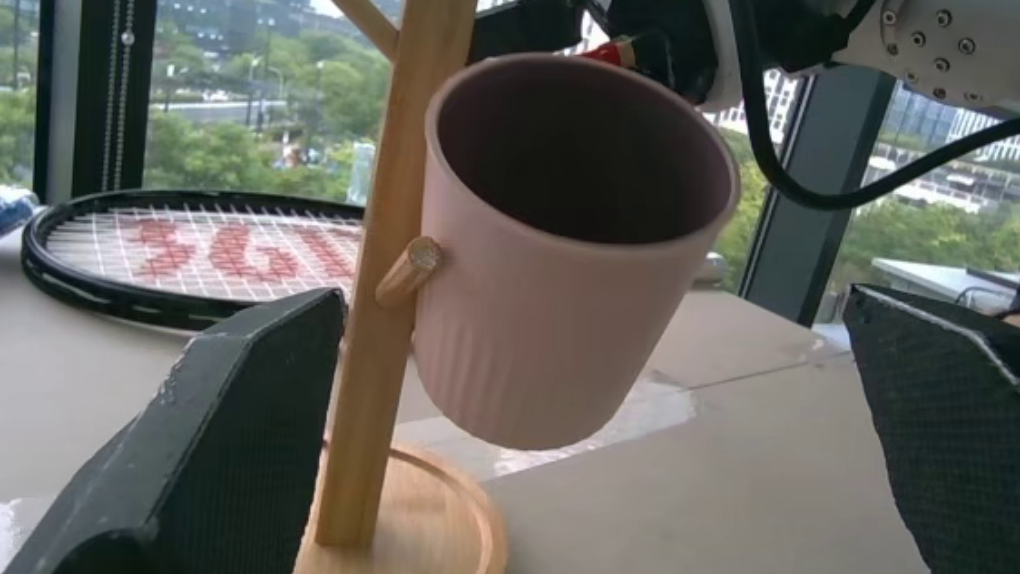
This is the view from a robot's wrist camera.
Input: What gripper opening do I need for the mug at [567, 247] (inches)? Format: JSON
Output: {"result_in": 2.4}
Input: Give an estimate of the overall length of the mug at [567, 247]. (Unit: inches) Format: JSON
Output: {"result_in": 4.1}
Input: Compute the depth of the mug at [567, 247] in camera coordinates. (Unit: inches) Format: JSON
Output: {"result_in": 5.7}
